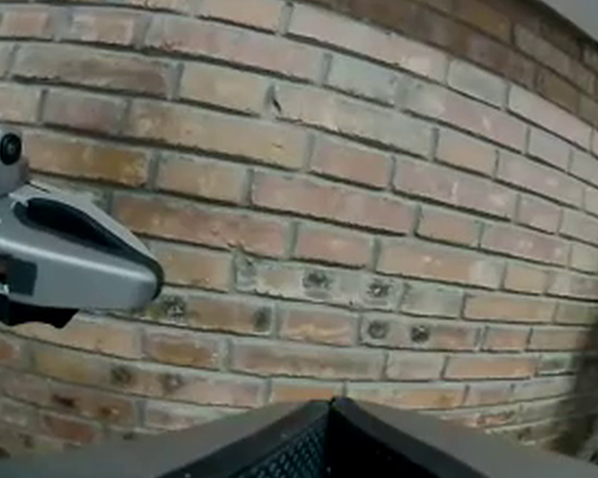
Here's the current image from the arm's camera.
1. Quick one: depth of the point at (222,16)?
Somewhere near 38.8 cm.
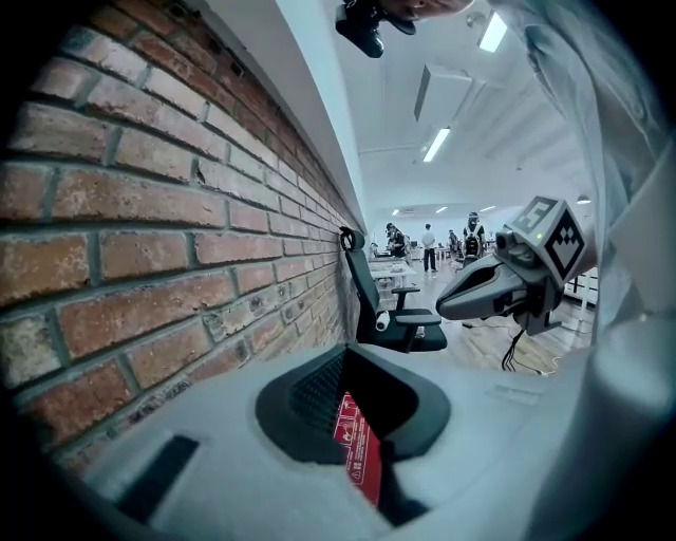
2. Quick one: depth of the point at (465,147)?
Somewhere near 249.0 cm.
